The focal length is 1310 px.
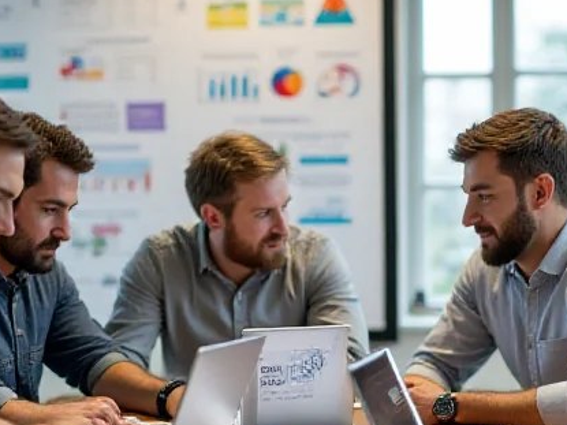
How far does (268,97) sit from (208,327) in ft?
5.58

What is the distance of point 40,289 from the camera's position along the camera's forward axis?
122 inches

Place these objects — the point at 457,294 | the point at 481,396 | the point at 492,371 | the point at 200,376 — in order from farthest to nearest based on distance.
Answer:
the point at 492,371
the point at 457,294
the point at 481,396
the point at 200,376

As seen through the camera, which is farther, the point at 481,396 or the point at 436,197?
the point at 436,197

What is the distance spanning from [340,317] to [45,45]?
2.26 m

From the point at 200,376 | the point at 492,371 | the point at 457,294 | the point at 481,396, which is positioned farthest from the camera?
the point at 492,371

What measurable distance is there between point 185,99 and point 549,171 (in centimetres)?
224

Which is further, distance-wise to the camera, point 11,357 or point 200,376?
point 11,357

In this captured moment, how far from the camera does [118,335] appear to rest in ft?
11.3

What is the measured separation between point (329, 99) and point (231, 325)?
1697mm

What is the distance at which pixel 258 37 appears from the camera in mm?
5062

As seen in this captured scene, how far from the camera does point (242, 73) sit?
16.6 ft

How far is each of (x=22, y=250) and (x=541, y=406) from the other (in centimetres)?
120

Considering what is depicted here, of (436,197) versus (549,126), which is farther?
(436,197)

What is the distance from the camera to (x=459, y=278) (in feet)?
10.9

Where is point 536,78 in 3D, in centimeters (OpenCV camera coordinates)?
(99, -53, 513)

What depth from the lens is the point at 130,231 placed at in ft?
16.7

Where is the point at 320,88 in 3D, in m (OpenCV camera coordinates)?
(0.14, -0.48, 5.01)

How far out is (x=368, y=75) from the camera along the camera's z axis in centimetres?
499

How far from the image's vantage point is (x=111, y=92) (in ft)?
16.8

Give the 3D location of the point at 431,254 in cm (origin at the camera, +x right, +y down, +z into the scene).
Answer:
(59, 17, 519)

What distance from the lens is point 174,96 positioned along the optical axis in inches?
200

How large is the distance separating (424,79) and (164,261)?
6.40 ft
